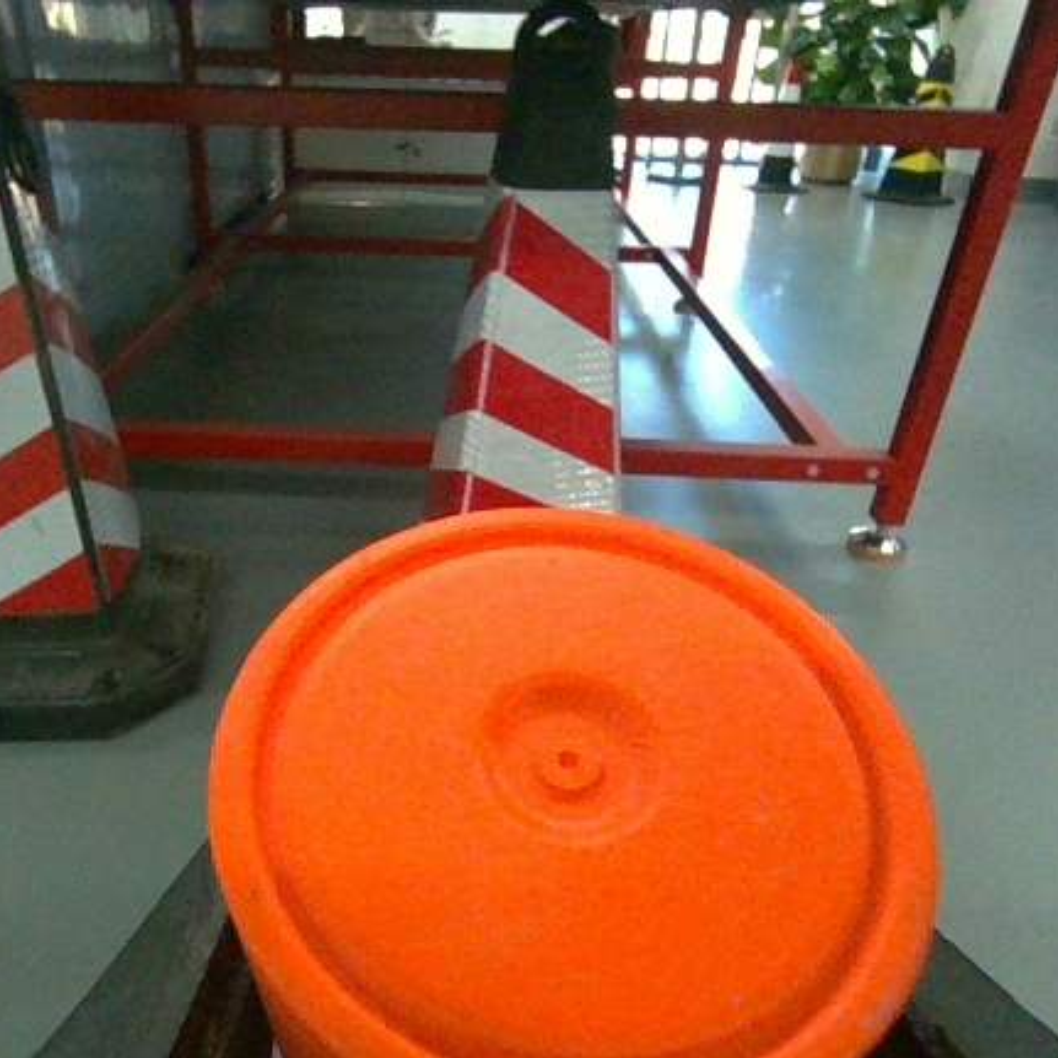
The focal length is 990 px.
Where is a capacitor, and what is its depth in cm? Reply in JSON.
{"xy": [575, 813], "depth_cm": 6.5}
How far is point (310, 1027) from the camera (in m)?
0.061
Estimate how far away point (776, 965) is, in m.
0.061
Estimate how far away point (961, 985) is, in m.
0.069
